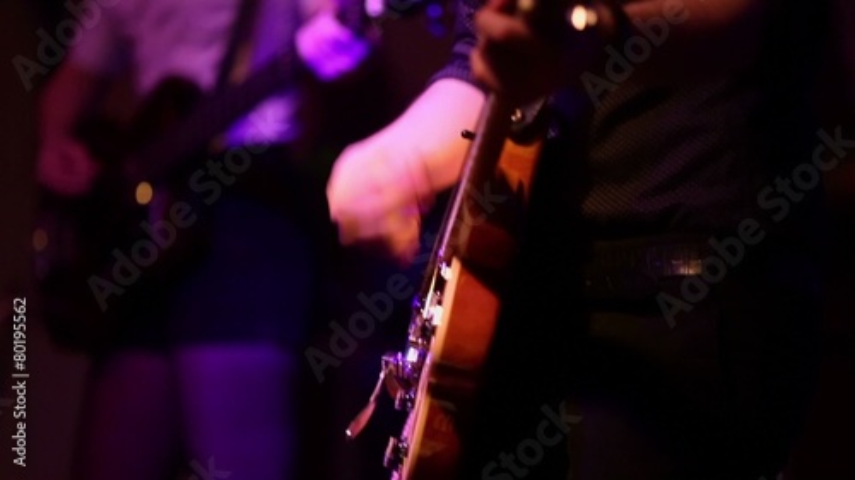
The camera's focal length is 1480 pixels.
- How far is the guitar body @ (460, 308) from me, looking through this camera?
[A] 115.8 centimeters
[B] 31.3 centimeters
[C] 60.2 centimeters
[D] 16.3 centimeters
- [A] 115.8 centimeters
